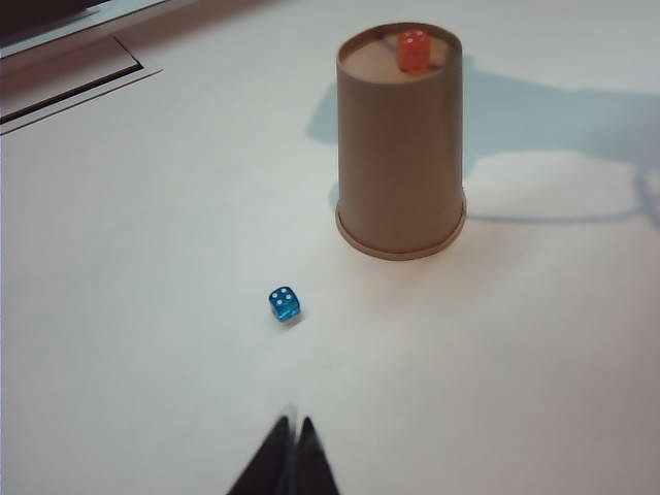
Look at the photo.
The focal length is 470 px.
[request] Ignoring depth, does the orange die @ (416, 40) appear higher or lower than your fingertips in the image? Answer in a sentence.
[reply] In the image, the orange die @ (416, 40) appears higher than the fingertips.
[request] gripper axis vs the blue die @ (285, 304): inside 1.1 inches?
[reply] No.
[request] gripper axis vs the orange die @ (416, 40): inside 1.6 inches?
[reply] No.
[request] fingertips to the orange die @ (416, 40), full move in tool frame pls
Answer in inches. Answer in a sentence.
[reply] It's 1.5 inches right, 2.4 inches up and 5.6 inches forward.
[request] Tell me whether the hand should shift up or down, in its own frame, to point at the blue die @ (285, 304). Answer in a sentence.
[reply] In the gripper's own frame, the vertical direction toward the blue die @ (285, 304) is down.
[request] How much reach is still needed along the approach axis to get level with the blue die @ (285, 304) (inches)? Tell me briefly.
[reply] 4.5 inches or so.
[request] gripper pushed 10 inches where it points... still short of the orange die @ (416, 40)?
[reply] No.
